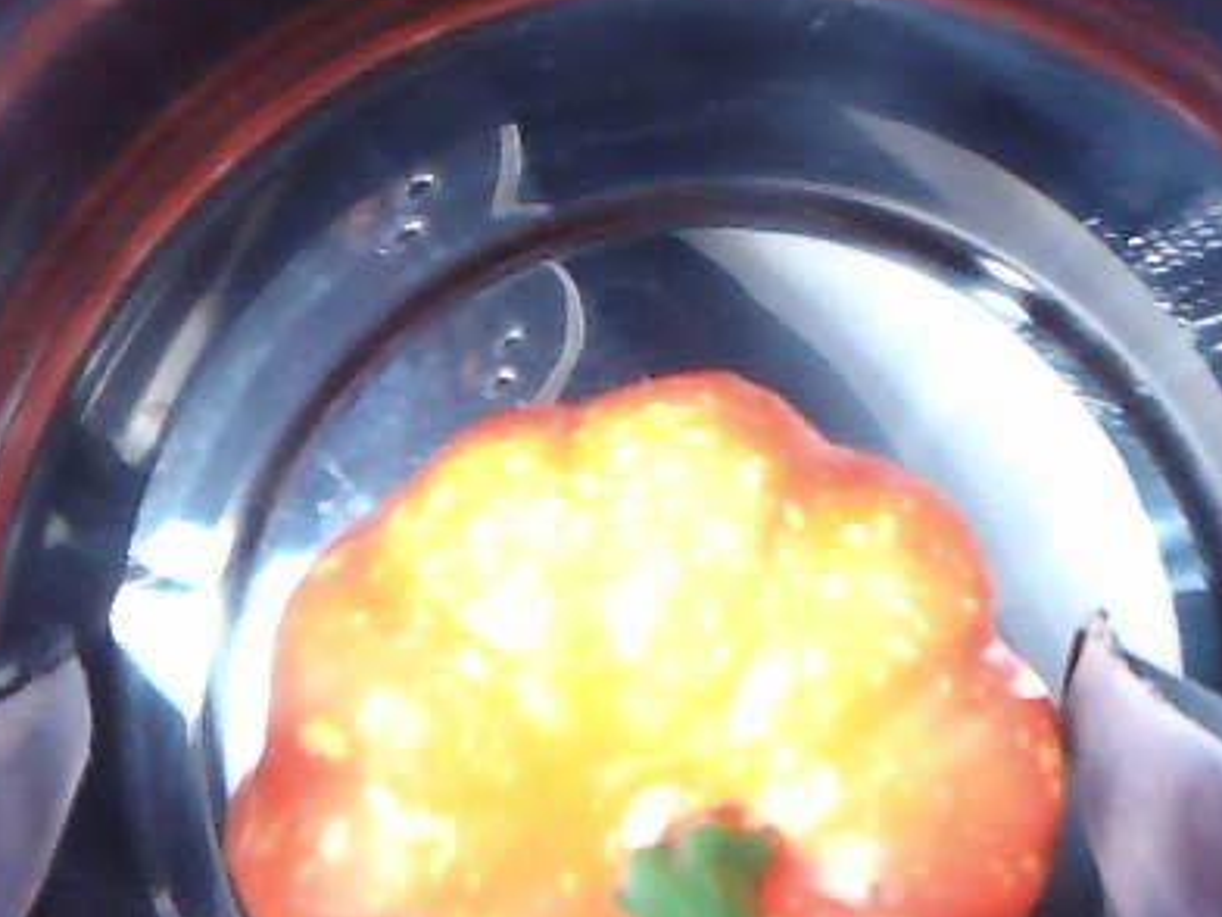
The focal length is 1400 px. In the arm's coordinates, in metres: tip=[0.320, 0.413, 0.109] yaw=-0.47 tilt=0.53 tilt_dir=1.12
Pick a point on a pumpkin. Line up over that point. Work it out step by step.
Pumpkin: at (649, 743)
Spot straight below the gripper: (578, 666)
Error right in the picture: about 0.006 m
Error up in the picture: about -0.006 m
Picture right, in the arm's axes = (cos(yaw), sin(yaw)) = (cos(-0.47), sin(-0.47)) = (0.892, -0.453)
Picture up, in the arm's axes = (-sin(yaw), cos(yaw)) = (0.453, 0.892)
Move = error right * picture right + error up * picture up = 0.006 * (0.892, -0.453) + (-0.006) * (0.453, 0.892) = (0.003, -0.008) m
New position = tip + move = (0.320, 0.413) + (0.003, -0.008) = (0.323, 0.405) m
Distance to move = sqrt(0.003^2 + (-0.008)^2) = 0.009 m
Lined up already (within 0.02 m)? 0.009 < 0.02, so yes
